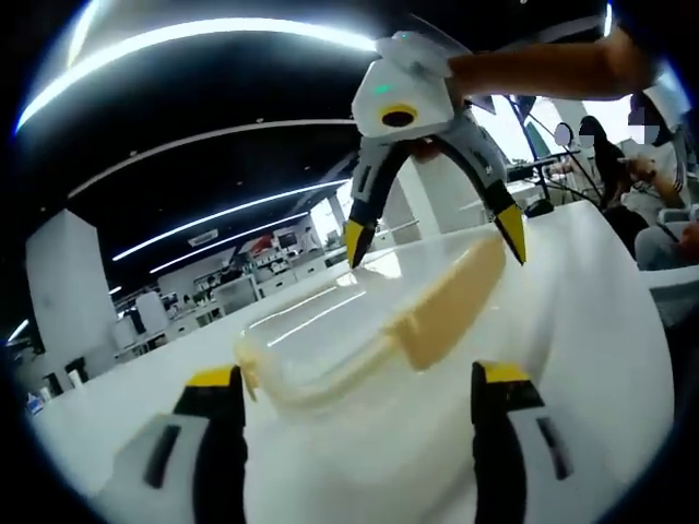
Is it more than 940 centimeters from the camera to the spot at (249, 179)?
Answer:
no
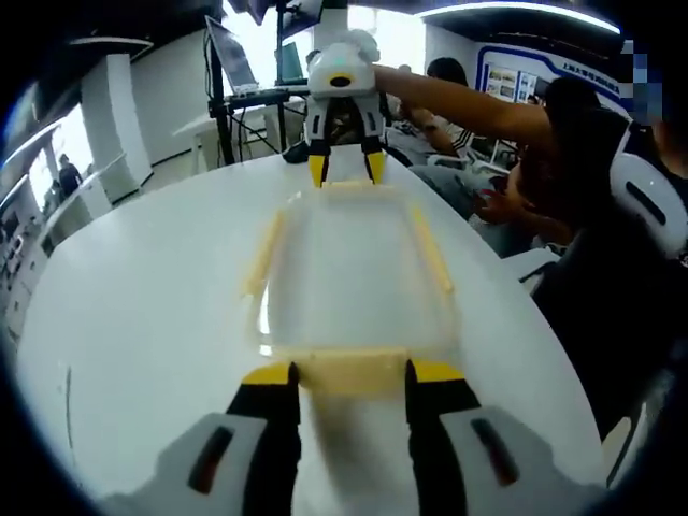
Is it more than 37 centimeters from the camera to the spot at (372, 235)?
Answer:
no
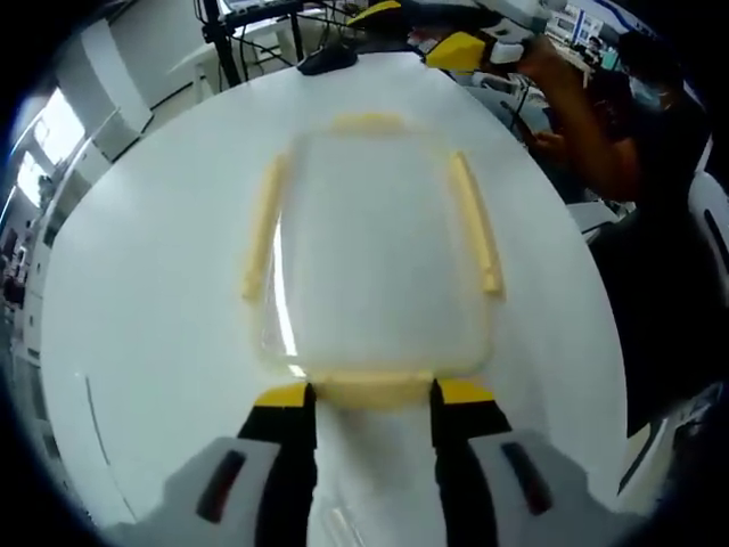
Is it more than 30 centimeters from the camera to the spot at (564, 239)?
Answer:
no
